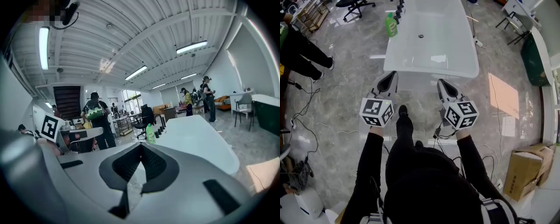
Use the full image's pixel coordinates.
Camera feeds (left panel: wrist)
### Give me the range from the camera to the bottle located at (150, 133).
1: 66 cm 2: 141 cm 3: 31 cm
1

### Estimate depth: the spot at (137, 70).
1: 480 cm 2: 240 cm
2

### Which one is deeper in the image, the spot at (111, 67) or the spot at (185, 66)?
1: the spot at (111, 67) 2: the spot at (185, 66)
2

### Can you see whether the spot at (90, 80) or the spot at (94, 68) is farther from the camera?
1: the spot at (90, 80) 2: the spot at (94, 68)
1

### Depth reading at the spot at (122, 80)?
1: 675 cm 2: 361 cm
2

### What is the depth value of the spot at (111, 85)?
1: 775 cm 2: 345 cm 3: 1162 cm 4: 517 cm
2

